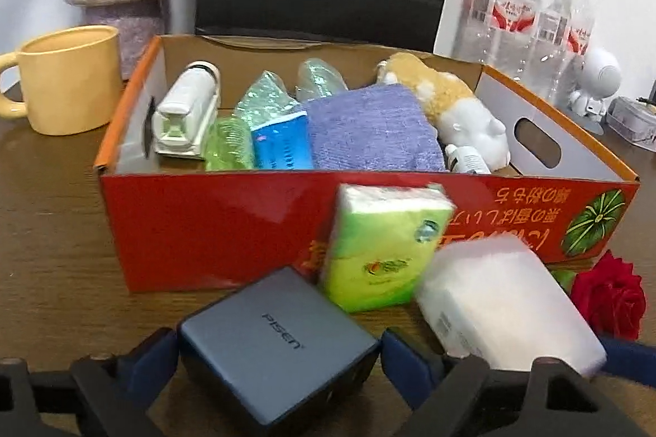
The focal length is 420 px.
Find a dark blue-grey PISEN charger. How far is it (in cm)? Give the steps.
Pixel: (275, 331)
Edges: (217, 403), (330, 301)
Span in the image = √((330 - 217)² + (403 - 301)²) = 152 px
Physical span ≈ 5.8 cm
Distance = focal length · physical span / span in the image = 420 · 5.8 / 152 = 16.0 cm
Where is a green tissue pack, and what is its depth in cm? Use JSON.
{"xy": [386, 241], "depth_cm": 16.5}
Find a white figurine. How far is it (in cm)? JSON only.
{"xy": [592, 79], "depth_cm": 47.2}
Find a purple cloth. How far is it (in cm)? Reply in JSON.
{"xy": [370, 130], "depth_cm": 26.3}
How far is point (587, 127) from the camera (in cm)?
51.0
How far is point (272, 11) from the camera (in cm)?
37.8
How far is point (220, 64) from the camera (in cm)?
33.9
